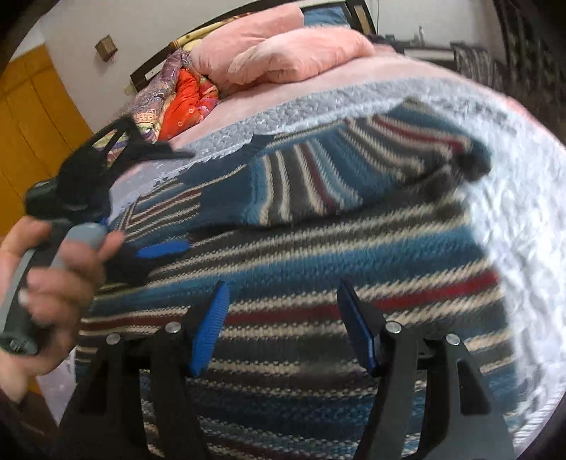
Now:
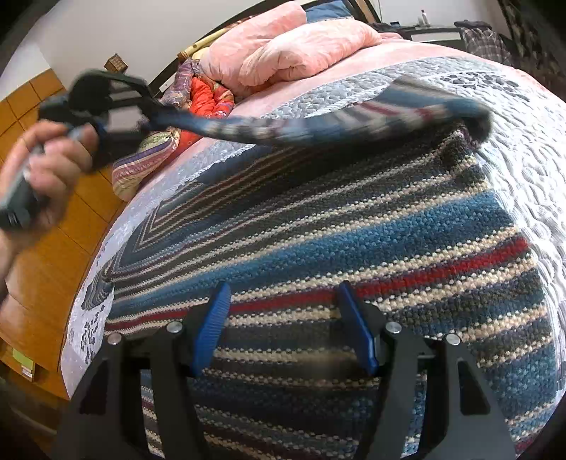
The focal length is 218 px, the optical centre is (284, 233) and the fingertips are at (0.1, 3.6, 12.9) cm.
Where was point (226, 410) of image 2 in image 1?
[217, 417]
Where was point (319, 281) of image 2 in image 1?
[305, 299]
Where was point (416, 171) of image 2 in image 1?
[401, 199]
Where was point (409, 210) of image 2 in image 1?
[392, 237]
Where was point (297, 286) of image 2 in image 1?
[282, 302]
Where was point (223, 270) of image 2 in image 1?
[206, 279]
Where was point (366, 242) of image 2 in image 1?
[350, 265]
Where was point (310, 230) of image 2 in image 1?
[296, 247]
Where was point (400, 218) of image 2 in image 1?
[383, 244]
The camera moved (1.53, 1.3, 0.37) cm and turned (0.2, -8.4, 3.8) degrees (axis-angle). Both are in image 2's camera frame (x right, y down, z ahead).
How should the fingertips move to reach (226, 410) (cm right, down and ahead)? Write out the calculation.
Same point in image 1: (217, 417)
Lens distortion: too large to triangulate
Estimated depth ≈ 11.0 cm
Right of the camera ≈ -4.0 cm
Down from the camera ≈ 12.3 cm
From the fingertips = (right, down, depth) - fingertips = (-4.0, 12.3, 11.0) - (0.1, 3.6, 12.9) = (-4.1, 8.7, -1.9) cm
Is that point where the fingertips would close? no
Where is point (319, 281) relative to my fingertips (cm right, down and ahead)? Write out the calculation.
Same point in image 1: (305, 299)
Lens distortion: small
Without the rotation = (305, 299) rotated by (-0.2, 8.4, -3.8) degrees = (343, 299)
Parallax in x = 343 - 319 = 24 px
Pixels from centre = 343 - 284 = 59 px
Depth = (focal length · move right - pixels from centre · move ahead) / parallax = (218 · 1.53 - 59 · 0.37) / 24 = (333.54 - 21.83) / 24 = 311.71 / 24 = 13.0 cm
Right of the camera ≈ 2.2 cm
Down from the camera ≈ 3.0 cm
From the fingertips = (right, down, depth) - fingertips = (2.2, 3.0, 13.0) - (0.1, 3.6, 12.9) = (2.1, -0.6, 0.1) cm
Is that point where the fingertips would close? maybe
